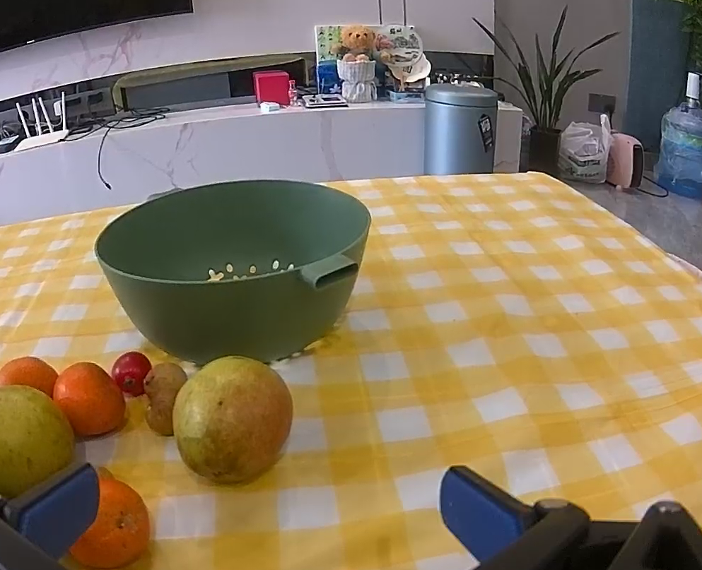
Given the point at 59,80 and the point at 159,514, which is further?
the point at 59,80

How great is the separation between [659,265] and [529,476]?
0.358 metres

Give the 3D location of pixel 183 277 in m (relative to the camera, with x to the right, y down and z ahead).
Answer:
(-0.141, -0.008, 0.433)

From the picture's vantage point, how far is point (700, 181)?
81.30 inches

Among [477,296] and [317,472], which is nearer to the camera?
[317,472]

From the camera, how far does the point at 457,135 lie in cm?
165.0

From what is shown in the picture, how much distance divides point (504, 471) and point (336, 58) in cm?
187.7

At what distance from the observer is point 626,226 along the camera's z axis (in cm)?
60.0

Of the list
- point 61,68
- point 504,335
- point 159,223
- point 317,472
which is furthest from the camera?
point 61,68

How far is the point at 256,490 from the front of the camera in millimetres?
257

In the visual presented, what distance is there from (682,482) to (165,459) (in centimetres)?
30.5

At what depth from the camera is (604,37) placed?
1.903 metres

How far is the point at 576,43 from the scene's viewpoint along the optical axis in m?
2.049

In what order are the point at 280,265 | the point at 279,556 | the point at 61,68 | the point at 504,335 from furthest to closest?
the point at 61,68 → the point at 280,265 → the point at 504,335 → the point at 279,556

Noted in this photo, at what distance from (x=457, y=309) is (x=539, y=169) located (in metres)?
1.839

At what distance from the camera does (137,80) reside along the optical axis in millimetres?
1808

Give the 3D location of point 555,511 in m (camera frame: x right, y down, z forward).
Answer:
(0.039, 0.040, 0.087)

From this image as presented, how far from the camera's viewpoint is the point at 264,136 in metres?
1.751

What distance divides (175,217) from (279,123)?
1.411 m

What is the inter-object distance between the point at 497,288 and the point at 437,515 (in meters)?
0.246

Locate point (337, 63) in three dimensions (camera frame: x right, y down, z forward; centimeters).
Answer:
(-2.8, -83.9, 188.6)

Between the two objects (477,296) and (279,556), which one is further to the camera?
(477,296)

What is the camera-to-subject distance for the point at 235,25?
5.806 ft
